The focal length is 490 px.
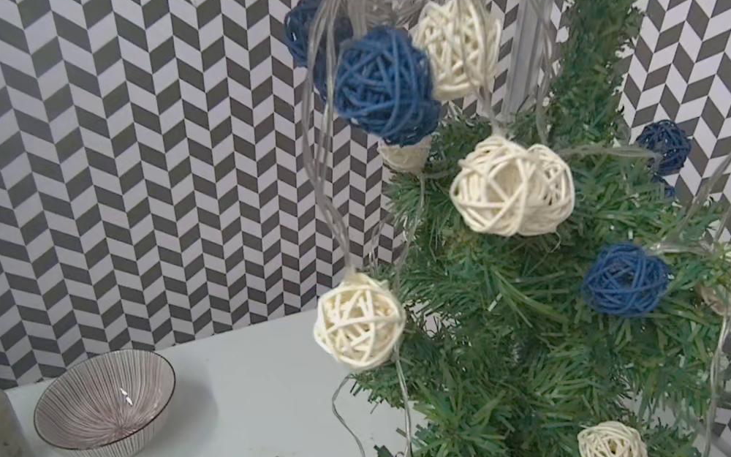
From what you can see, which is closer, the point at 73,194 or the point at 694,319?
the point at 694,319

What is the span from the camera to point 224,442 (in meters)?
0.481

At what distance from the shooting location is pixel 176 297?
0.610 m

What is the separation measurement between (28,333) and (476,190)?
566 mm

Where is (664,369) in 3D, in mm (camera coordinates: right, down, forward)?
(138, 61, 235)

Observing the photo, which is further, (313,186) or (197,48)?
(313,186)

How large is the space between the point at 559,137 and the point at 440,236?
0.073 meters

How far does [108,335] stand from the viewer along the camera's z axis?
1.924 ft

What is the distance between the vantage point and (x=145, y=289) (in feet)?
1.921

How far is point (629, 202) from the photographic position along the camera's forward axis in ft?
0.769

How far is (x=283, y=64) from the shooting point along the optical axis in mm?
558

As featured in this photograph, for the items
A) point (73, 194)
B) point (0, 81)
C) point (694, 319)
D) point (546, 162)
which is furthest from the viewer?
point (73, 194)

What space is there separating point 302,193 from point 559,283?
0.444 metres

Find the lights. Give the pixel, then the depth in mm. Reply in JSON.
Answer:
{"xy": [510, 187], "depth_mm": 189}

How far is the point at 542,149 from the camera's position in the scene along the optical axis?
197 mm

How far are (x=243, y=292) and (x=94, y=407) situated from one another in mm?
228

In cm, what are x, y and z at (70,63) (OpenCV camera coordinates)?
(-28.4, -14.7, 45.9)

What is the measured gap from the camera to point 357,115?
168 mm
